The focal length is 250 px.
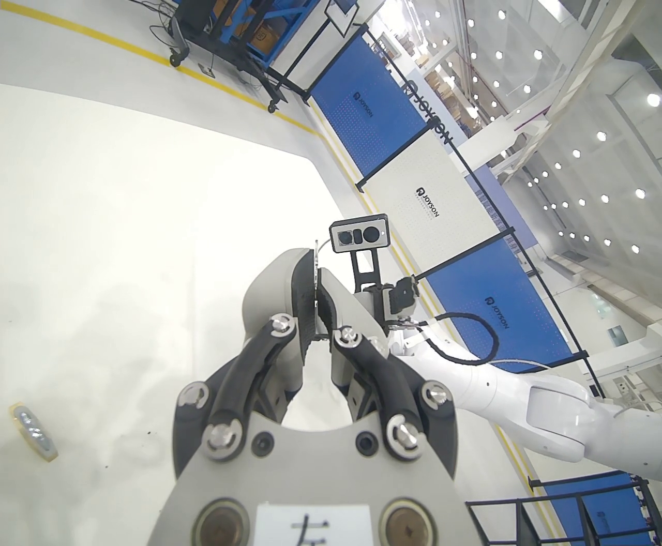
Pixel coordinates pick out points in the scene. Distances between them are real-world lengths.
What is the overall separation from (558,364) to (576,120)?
198.16 inches

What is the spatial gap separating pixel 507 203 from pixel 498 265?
293.2 cm

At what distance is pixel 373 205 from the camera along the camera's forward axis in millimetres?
3064

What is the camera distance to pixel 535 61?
4546 millimetres

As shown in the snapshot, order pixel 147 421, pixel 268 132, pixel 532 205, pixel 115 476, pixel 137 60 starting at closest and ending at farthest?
pixel 115 476, pixel 147 421, pixel 137 60, pixel 268 132, pixel 532 205

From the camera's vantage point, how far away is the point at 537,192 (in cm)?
562.8

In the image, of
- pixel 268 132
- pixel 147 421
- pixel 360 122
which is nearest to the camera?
pixel 147 421

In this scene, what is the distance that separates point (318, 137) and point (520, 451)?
15.727 ft

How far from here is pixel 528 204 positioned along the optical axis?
5.783 m

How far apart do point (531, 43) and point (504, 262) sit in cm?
550.0

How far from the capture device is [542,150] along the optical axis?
17.625ft

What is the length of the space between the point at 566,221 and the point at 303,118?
21.299ft

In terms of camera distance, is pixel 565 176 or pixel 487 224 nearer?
pixel 487 224

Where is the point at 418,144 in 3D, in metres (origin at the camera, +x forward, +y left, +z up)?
(2.600, -1.038, 1.373)

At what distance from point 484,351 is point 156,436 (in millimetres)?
3239

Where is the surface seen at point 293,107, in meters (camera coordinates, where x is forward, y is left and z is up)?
(2.830, 0.328, 1.927)

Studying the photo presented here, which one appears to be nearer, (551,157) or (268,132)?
(268,132)

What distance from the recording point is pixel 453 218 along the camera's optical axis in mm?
2576

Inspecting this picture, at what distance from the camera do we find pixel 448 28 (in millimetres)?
5069

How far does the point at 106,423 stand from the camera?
19.3cm

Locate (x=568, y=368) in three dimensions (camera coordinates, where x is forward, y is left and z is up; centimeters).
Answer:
(241.0, -259.3, -100.4)

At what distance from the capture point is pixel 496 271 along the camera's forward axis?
8.077 feet
